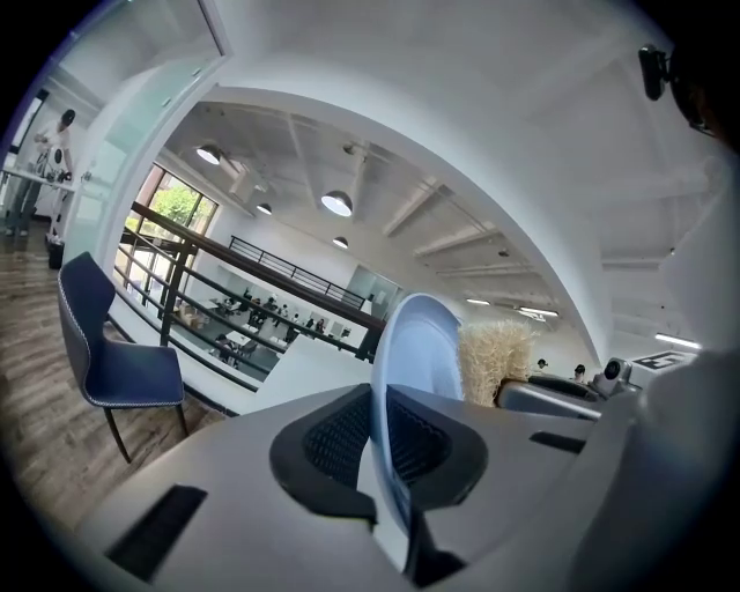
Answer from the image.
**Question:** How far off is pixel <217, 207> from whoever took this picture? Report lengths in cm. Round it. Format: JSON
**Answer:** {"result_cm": 475}

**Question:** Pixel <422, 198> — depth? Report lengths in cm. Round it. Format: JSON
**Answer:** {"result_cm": 359}

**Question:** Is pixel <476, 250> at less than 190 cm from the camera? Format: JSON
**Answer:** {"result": false}

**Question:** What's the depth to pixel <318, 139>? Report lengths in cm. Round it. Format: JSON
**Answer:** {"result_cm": 283}

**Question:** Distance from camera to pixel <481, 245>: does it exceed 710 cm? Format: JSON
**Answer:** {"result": false}

